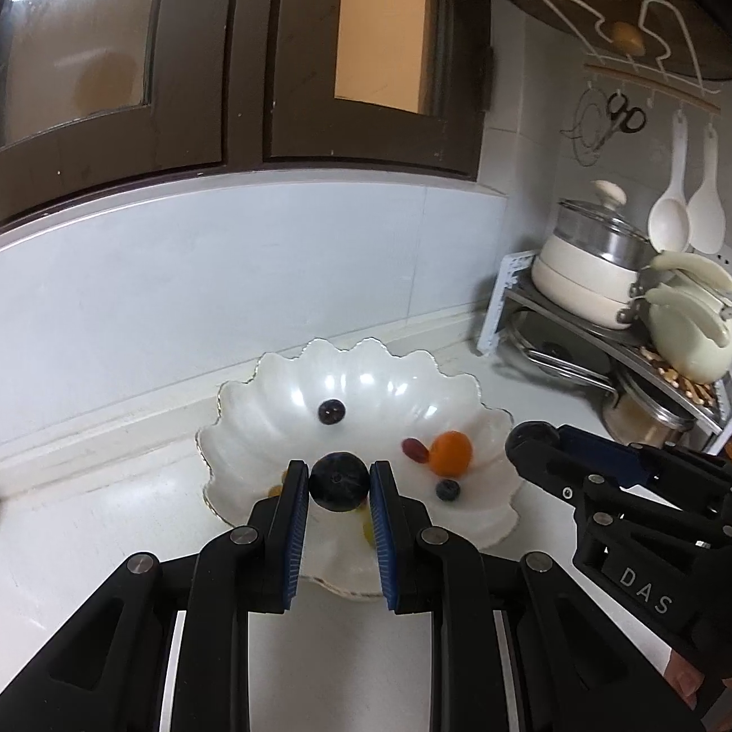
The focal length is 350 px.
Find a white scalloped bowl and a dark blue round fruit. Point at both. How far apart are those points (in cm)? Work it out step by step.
White scalloped bowl: pixel (393, 397), depth ≈ 39.3 cm
Dark blue round fruit: pixel (340, 478), depth ≈ 11.8 cm
Gap across the image ≈ 6.4 cm
Depth gap = 39.3 − 11.8 = 27.5 cm
Straight-line distance = √(gap across the image² + depth gap²) = √(6.4² + 27.5²) = 28.2 cm
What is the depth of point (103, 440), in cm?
30.0
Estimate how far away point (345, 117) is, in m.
0.320
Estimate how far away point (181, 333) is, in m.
0.309
